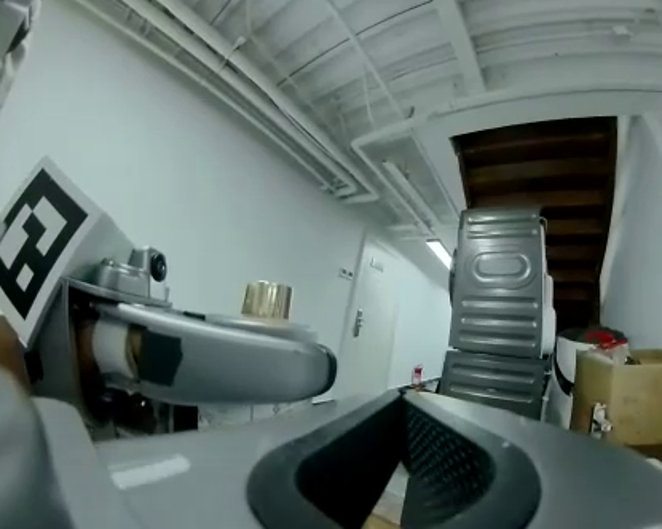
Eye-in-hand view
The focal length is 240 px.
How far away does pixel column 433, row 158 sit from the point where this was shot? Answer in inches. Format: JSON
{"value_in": 68.3}
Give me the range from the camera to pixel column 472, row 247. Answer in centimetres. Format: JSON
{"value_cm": 113.4}
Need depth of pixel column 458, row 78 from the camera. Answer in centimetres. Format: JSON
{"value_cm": 123.5}
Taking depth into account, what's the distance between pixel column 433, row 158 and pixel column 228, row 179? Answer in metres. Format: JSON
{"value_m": 1.574}
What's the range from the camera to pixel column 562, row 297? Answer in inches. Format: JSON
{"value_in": 65.3}
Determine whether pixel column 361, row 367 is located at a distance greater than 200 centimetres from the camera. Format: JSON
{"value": true}
